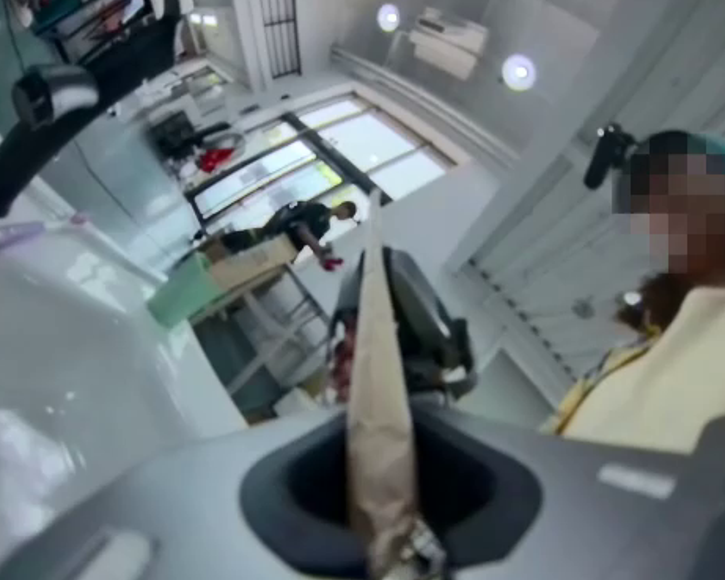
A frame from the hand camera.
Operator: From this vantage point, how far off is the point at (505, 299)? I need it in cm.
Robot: around 267.6 centimetres
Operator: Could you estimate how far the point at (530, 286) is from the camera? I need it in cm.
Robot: around 220.5 centimetres
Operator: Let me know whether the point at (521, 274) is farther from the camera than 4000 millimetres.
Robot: no
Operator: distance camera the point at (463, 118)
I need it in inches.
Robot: around 135.1 inches
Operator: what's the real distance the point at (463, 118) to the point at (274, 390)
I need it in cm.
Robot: around 493.5 centimetres
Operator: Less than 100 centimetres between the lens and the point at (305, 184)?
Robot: no
